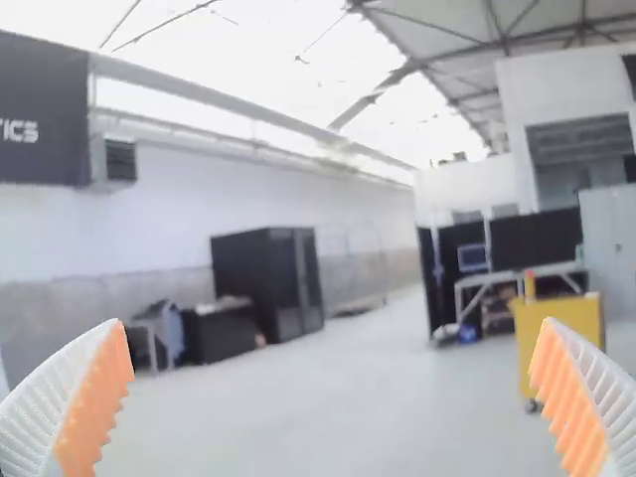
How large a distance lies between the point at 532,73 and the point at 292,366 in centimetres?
529.3

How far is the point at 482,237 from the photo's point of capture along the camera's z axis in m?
6.897

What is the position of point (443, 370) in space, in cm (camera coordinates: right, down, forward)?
(117.7, 119.0, 524.9)

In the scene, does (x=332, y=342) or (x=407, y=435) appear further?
(x=332, y=342)

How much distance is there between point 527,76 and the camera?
716.4 centimetres

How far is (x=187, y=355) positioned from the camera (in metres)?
6.974

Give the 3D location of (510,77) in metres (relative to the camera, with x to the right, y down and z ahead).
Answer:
(2.716, -2.556, 7.274)

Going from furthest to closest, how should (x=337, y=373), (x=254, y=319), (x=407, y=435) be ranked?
(x=254, y=319), (x=337, y=373), (x=407, y=435)

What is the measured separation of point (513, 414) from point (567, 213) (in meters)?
3.581

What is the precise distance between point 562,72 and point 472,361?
449.8 cm

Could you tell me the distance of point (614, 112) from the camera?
6562 millimetres

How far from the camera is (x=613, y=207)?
6011 mm

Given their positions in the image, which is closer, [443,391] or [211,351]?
[443,391]

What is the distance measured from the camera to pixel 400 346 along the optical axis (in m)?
6.792

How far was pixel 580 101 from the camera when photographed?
267.91 inches

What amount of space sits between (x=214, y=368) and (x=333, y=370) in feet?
5.349

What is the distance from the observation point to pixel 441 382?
15.977ft

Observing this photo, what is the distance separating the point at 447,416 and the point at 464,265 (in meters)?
3.438

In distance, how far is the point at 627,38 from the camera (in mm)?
6310

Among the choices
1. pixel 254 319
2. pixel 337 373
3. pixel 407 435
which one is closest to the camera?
pixel 407 435

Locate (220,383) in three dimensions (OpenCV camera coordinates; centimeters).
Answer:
(-115.0, 144.9, 576.2)

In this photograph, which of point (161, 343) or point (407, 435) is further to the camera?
point (161, 343)

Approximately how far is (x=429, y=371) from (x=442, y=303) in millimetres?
1995
